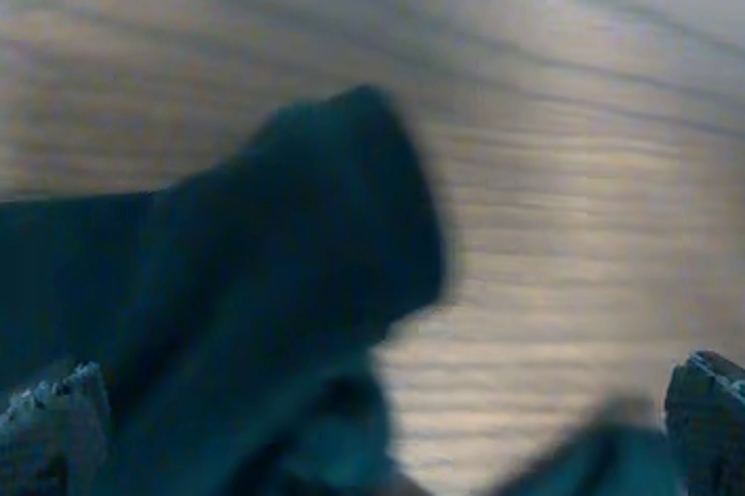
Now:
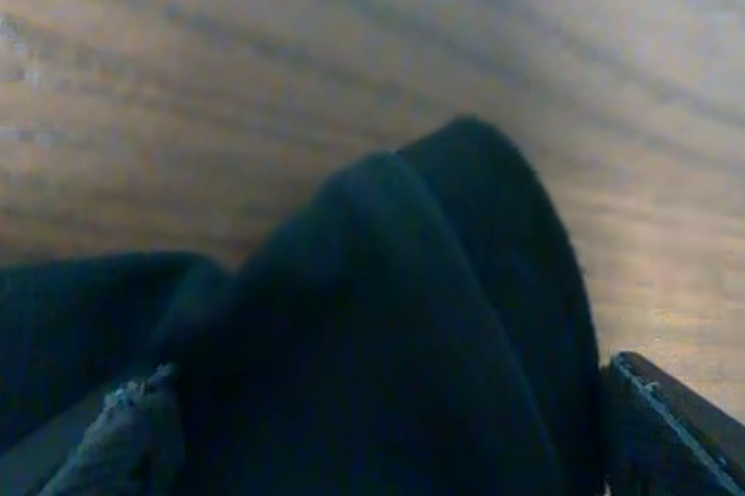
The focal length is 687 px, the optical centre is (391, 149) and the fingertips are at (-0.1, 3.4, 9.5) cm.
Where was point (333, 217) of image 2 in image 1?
[269, 151]
